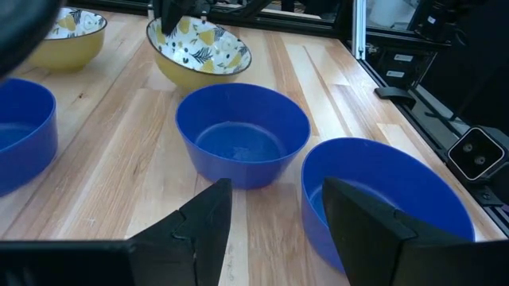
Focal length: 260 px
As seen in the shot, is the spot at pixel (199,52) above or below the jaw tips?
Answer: above
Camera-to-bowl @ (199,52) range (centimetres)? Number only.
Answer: 34.7
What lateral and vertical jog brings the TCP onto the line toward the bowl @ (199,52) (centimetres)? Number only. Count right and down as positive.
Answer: -8.9, -5.6
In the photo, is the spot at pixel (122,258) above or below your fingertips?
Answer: below
